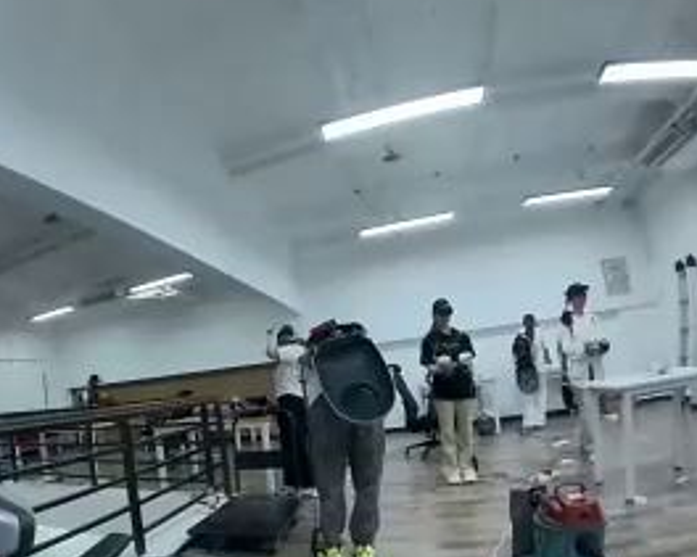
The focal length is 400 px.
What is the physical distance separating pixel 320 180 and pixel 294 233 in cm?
101.3

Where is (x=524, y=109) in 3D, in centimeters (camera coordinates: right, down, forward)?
(188.7, -175.8, 442.2)

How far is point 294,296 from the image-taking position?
5.784 m

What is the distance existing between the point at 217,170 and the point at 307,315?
2.619 m

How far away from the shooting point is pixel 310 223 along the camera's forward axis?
5.869 metres

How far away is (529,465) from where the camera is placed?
3608 millimetres

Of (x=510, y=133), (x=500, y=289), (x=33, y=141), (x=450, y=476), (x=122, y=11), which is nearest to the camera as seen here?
(x=33, y=141)

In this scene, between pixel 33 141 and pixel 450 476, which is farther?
pixel 450 476

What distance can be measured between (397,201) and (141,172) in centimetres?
389.0

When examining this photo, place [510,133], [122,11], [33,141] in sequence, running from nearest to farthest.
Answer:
[33,141], [122,11], [510,133]

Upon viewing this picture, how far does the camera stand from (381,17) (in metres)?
3.204

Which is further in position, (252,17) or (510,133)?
(510,133)

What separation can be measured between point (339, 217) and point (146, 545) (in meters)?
4.851

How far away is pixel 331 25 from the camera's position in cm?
316.8

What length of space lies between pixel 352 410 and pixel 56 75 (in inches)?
100.00

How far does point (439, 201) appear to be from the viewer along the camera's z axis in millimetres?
5823

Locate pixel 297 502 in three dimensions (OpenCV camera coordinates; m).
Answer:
(-0.288, 1.630, 2.701)

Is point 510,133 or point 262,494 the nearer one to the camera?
point 262,494

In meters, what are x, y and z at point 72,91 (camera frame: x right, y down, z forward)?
(-1.562, -1.267, 2.070)

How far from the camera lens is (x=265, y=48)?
10.537 feet

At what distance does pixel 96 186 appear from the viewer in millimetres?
2098

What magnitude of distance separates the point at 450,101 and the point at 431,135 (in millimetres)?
1638

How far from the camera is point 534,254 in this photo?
5.908 metres
